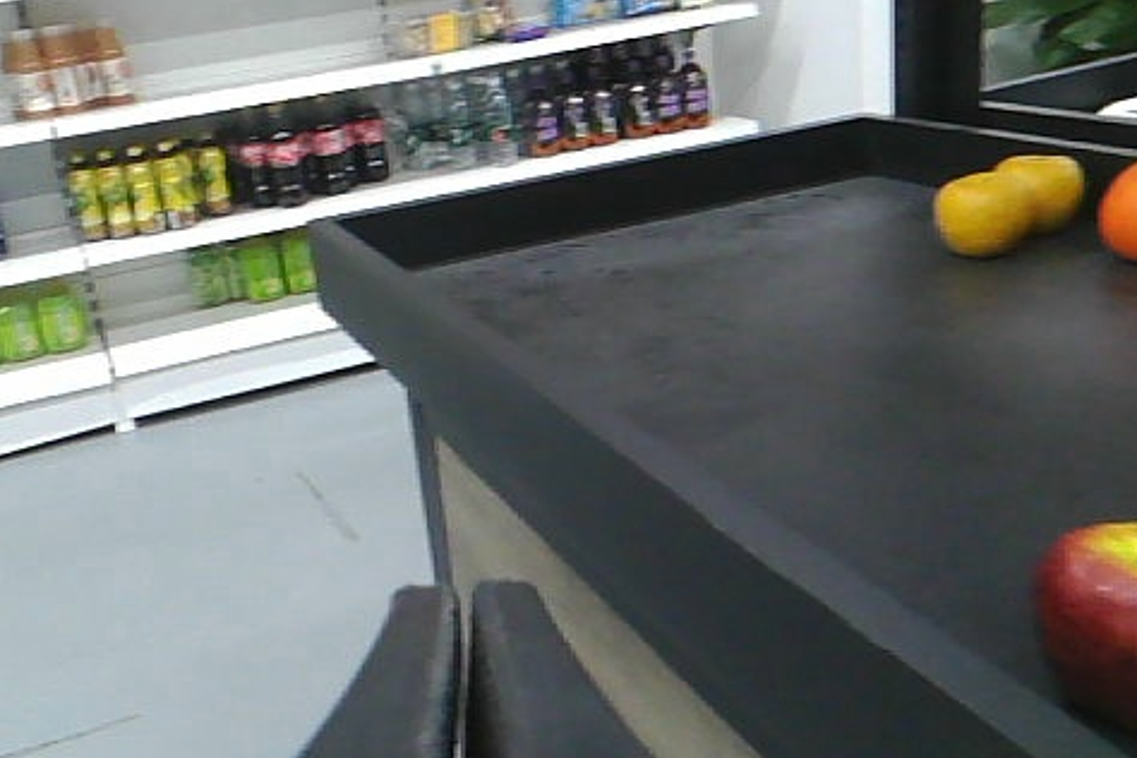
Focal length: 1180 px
Q: I'm wondering how far the lemon at <984, 209> is from the black display tray at <809, 435>.
[1] 43 cm
[2] 69 cm
A: 1
Q: How wide should I open the fingers to get around the lemon at <984, 209>?
[1] 5 cm
[2] 9 cm
A: 2
Q: Which one is less deep in the scene, the lemon at <984, 209> or the black display tray at <809, 435>?
[1] the lemon
[2] the black display tray
A: 2
